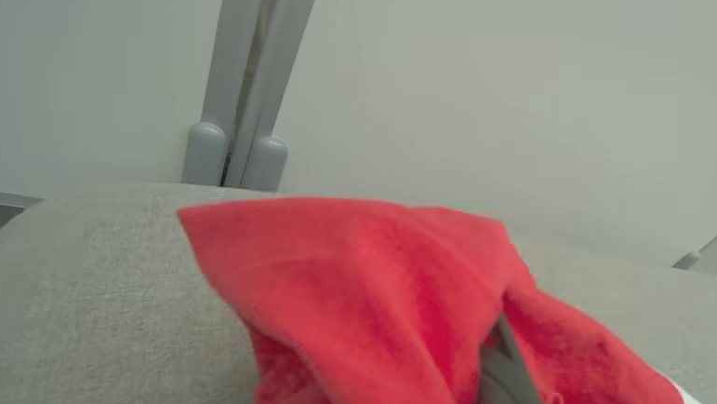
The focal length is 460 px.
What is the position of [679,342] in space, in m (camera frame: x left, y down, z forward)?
(-0.299, 0.130, 0.373)

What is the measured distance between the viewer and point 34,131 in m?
0.568

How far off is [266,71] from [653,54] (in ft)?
1.674

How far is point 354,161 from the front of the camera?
0.656 meters

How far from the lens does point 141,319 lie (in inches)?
9.44

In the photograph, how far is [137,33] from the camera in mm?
513

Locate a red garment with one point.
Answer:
[366, 289]

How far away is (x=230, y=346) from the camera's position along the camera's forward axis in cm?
23.7

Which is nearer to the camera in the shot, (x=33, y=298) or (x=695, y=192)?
(x=33, y=298)

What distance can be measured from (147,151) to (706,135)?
0.845m

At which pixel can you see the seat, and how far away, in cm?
(77, 334), 23.0 cm

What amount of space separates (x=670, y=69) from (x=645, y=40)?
0.249 feet

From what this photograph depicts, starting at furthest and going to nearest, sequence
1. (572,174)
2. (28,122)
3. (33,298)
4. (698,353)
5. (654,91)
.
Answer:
1. (572,174)
2. (654,91)
3. (28,122)
4. (698,353)
5. (33,298)

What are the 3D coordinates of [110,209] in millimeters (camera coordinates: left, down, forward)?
(148, 6, 303)

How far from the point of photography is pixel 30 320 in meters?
0.235

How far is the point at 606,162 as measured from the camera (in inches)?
28.15

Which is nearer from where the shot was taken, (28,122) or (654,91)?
(28,122)

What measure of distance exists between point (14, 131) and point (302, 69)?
32.0 centimetres

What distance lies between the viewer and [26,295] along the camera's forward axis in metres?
0.247
